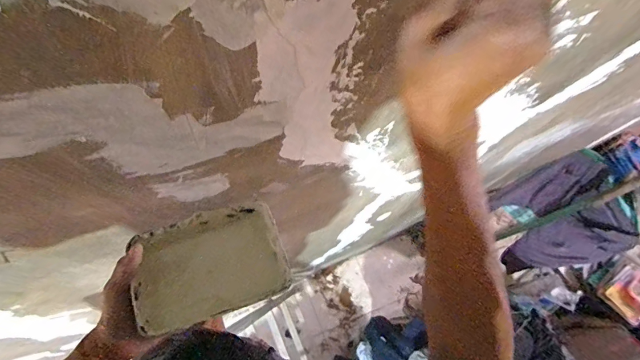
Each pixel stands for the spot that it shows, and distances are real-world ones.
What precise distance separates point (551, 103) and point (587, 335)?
2050 millimetres

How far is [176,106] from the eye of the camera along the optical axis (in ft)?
1.12

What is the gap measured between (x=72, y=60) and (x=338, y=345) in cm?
242.8

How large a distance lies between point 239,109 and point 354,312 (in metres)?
2.26

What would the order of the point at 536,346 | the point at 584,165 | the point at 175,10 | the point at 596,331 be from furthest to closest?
the point at 596,331 > the point at 536,346 > the point at 584,165 > the point at 175,10

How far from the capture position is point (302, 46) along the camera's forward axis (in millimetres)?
331

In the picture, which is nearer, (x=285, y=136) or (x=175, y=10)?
(x=175, y=10)

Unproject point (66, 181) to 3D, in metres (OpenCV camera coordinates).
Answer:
(-0.278, 0.001, 0.380)

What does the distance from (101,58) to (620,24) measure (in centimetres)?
80.8

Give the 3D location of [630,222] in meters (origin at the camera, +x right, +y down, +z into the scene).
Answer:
(1.169, 0.160, 1.355)

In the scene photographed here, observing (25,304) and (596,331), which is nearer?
(25,304)

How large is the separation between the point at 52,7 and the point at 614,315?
285.7cm

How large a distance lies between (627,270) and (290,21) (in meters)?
2.60

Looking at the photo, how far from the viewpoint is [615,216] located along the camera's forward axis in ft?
4.57

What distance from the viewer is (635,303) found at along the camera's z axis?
6.723 feet

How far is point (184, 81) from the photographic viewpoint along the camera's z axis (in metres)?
0.32

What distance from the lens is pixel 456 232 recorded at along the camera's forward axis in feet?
0.90

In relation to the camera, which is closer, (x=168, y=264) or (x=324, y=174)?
(x=168, y=264)

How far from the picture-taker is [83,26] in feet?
0.76

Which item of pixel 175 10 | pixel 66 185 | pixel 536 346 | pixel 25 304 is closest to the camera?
pixel 175 10

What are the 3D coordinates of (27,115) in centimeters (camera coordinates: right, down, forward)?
(-23.8, -5.2, 27.9)

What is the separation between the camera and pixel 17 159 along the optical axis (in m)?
0.32

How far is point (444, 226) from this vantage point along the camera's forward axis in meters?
0.28
